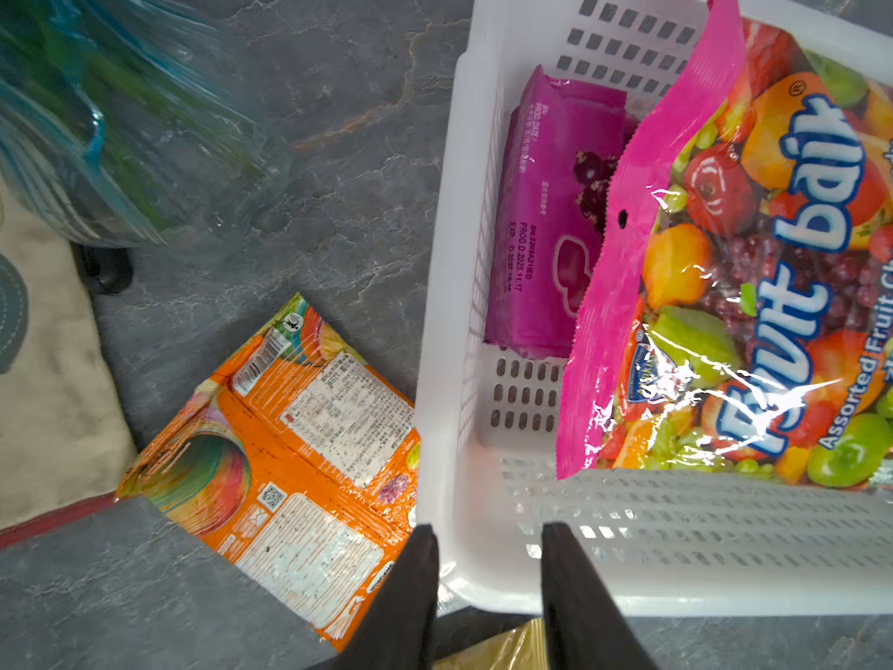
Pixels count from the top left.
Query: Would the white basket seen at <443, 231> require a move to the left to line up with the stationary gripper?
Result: No.
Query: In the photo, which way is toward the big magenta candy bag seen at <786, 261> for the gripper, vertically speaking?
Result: up
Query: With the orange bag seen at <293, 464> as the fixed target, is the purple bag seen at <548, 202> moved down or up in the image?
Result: down
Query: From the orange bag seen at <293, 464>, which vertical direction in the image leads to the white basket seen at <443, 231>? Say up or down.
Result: up
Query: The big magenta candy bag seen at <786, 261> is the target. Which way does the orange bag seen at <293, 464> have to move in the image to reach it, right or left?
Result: right
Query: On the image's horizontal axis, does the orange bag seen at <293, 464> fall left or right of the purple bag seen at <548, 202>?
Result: left
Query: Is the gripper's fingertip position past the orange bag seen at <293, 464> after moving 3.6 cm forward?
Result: No.
